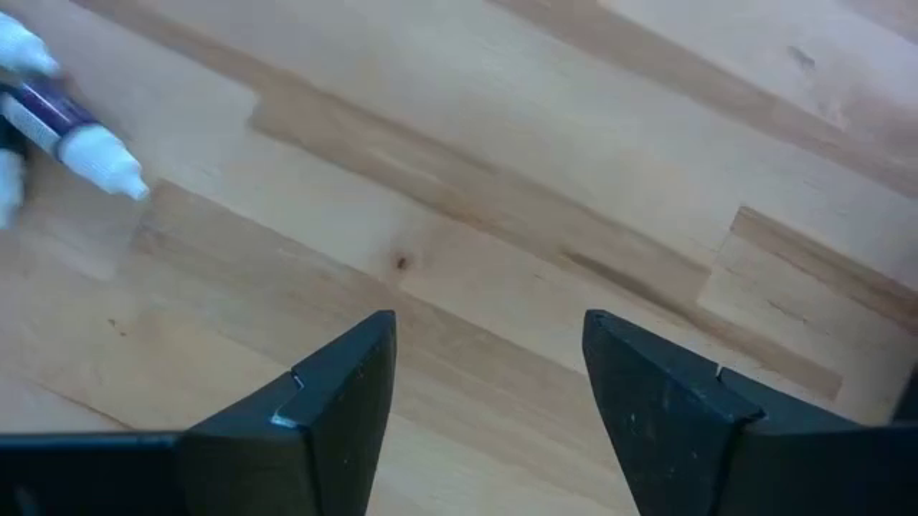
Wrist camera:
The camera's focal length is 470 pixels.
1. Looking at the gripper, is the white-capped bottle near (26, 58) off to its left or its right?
Left
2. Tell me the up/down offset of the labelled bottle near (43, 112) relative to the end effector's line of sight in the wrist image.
4.7 centimetres up
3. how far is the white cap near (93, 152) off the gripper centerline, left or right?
13.2 centimetres to the left
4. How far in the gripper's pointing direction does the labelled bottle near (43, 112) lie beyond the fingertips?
6.2 centimetres
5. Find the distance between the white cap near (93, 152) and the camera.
15.4 centimetres
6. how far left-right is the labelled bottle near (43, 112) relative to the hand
14.6 centimetres to the left
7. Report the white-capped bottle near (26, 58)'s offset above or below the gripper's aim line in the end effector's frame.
6.4 centimetres up
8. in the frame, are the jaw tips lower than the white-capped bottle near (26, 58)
Yes
